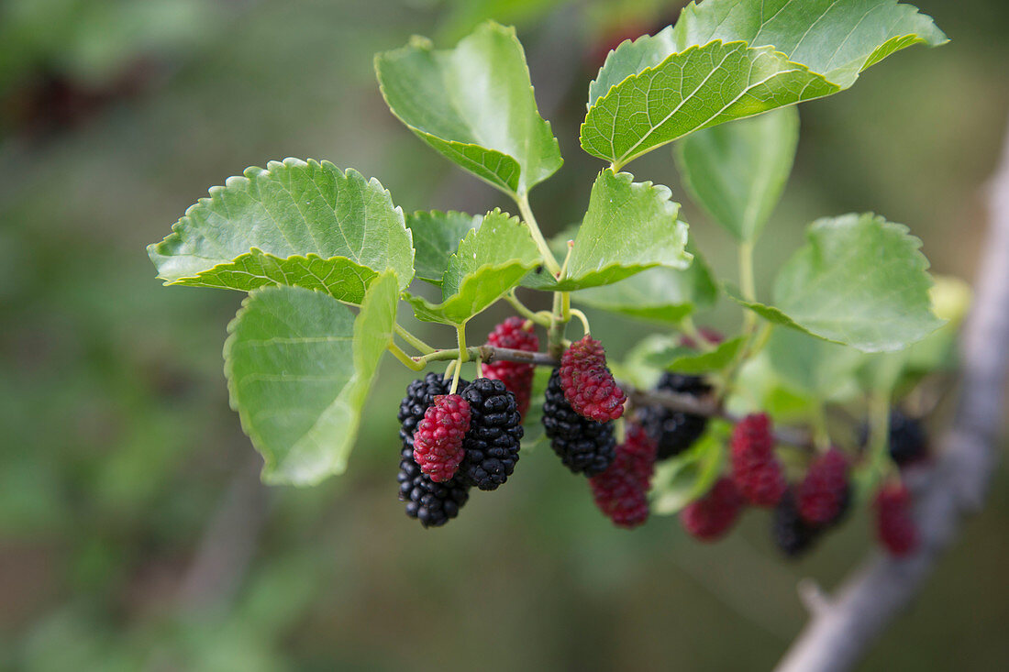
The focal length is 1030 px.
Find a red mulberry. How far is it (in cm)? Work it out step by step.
Position in the image: (626, 480)
Edges: (615, 523), (639, 427)
Size in the image = √((639 − 615)² + (523 − 427)²) = 99 px
True size ≈ 2.2 cm
Depth = focal length × true size / size in the image = 1030 × 2.2 / 99 = 22.9 cm
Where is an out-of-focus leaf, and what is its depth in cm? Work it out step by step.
Position in the image: (855, 284)
Edges: (729, 292), (927, 289)
Size in the image = √((927 − 729)² + (292 − 289)²) = 198 px
True size ≈ 4.5 cm
Depth = focal length × true size / size in the image = 1030 × 4.5 / 198 = 23.4 cm
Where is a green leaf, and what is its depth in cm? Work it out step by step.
Position in the image: (289, 233)
Edges: (148, 247), (405, 227)
Size in the image = √((405 − 148)² + (247 − 227)²) = 258 px
True size ≈ 4.8 cm
Depth = focal length × true size / size in the image = 1030 × 4.8 / 258 = 19.2 cm
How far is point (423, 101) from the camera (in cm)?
22.5
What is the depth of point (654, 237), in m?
0.173
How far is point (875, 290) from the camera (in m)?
0.232
